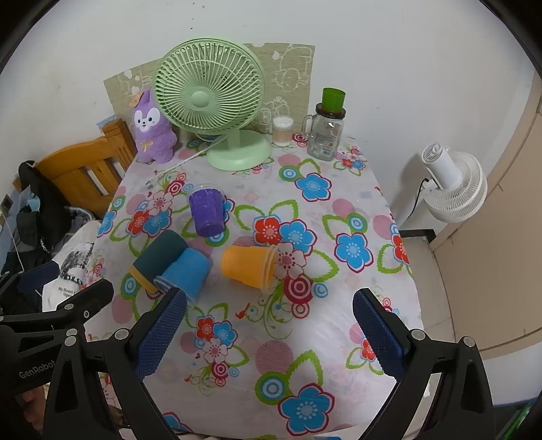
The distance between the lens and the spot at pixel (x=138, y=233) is 407 millimetres.
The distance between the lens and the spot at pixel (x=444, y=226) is 1070 millimetres.
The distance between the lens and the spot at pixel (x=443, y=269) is 1086 millimetres.
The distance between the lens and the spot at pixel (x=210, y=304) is 331 millimetres.
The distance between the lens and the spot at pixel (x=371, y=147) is 650 millimetres.
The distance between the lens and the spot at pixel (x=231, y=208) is 439 millimetres.
